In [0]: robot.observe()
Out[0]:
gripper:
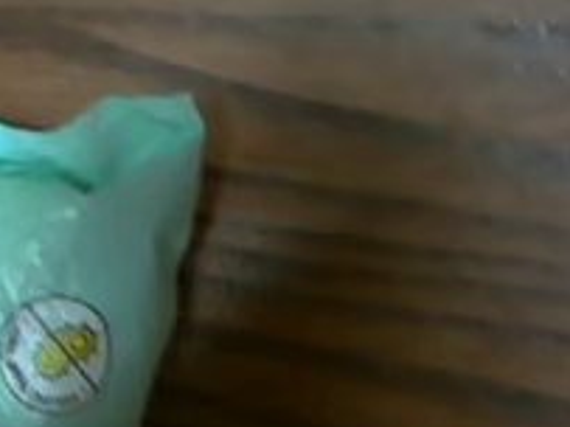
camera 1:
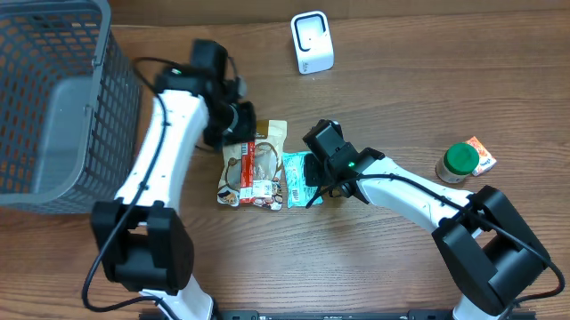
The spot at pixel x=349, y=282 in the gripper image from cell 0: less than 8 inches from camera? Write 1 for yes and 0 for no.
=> 1
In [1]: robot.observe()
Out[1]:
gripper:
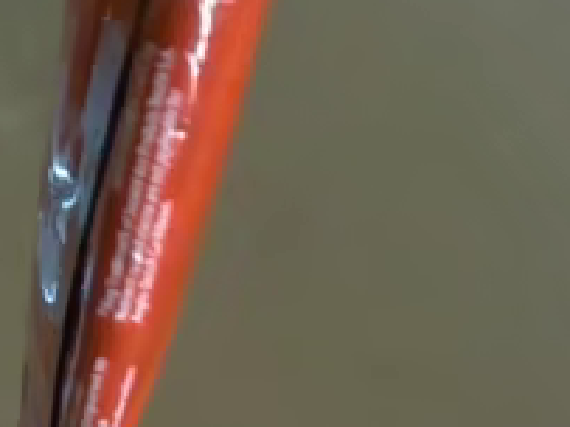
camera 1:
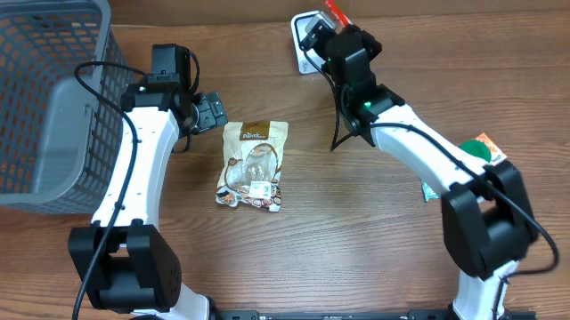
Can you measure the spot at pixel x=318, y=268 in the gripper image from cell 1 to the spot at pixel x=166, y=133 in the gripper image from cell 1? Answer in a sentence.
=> I get 10.3 inches.
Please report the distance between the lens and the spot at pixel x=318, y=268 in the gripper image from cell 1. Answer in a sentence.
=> The spot at pixel x=318, y=268 in the gripper image from cell 1 sits about 13.3 inches away.
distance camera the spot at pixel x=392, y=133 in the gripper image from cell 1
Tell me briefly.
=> Close to 11.9 inches.
